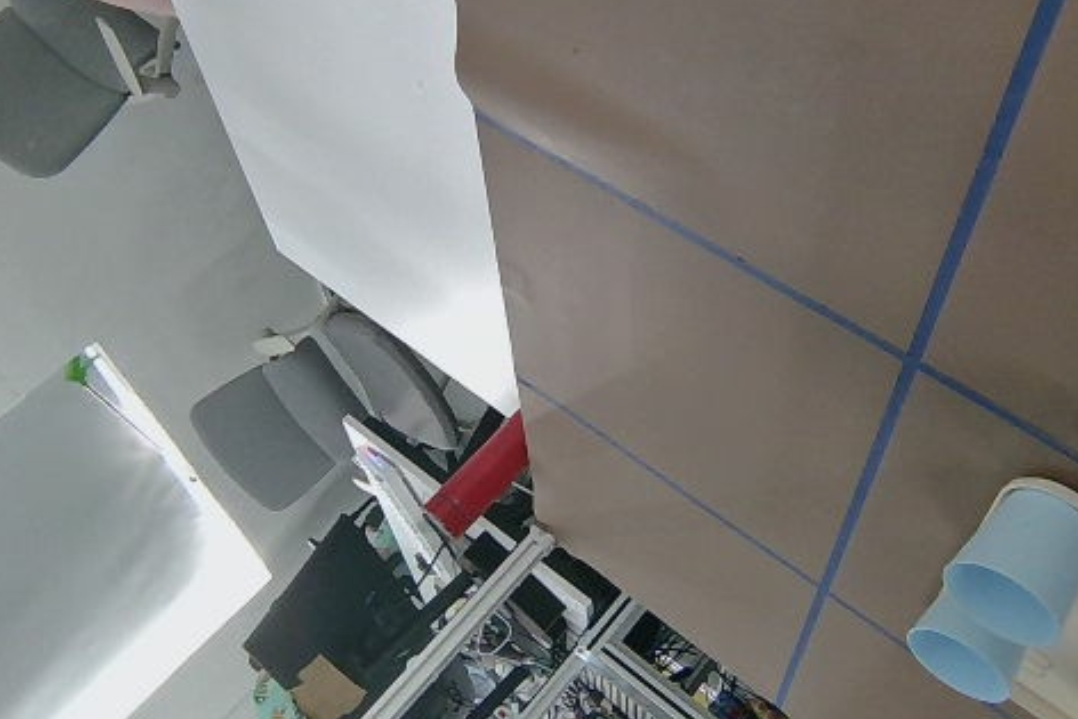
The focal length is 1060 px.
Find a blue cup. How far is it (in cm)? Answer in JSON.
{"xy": [1017, 574], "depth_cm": 64.2}
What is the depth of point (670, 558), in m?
1.248
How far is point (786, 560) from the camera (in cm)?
103.7
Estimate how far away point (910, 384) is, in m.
0.720
